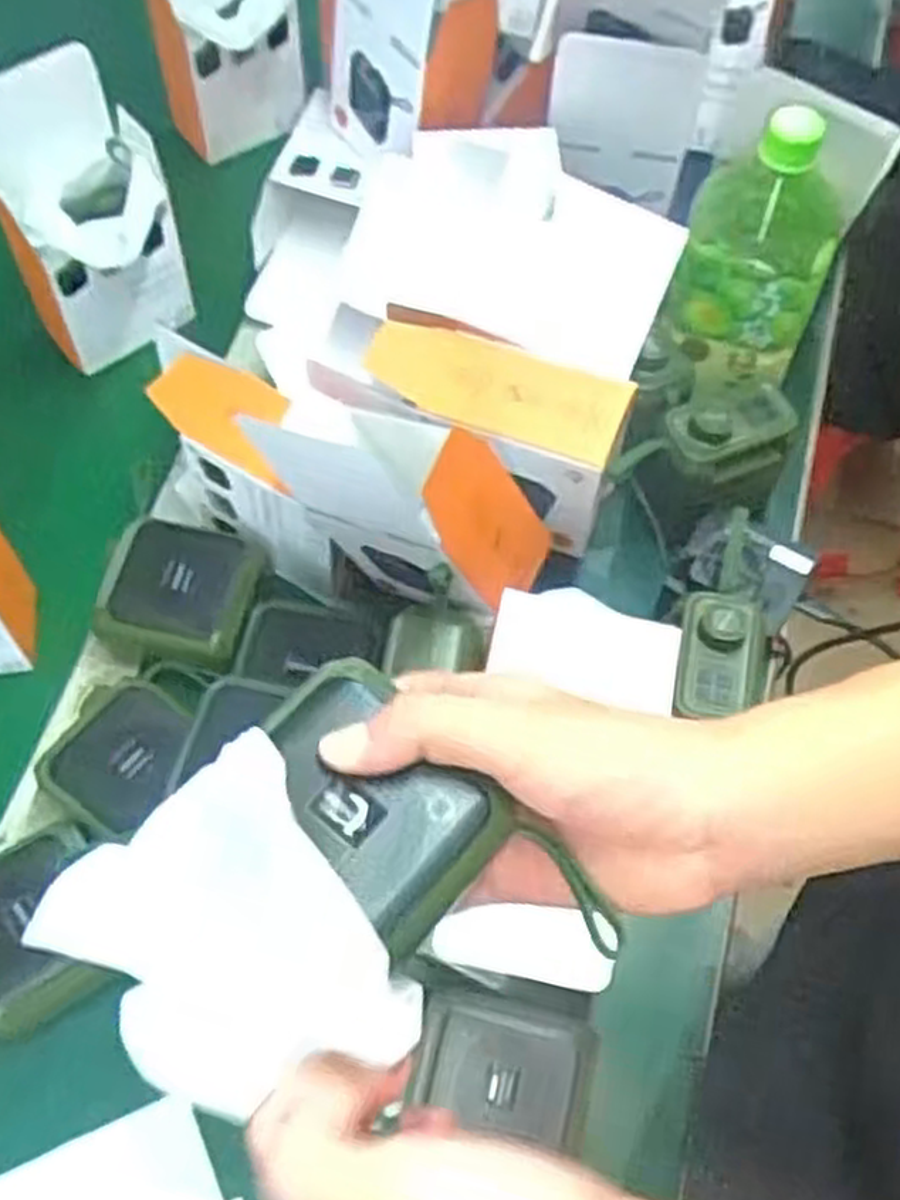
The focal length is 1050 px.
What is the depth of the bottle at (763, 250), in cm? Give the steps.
Endpoints: (799, 104), (719, 387)
Physical span ≈ 17.9 cm
Apparent span = √((799 - 719)² + (387 - 104)²) = 294 px
Depth = focal length × physical span / apparent span = 1050 × 17.9 / 294 = 63.9 cm
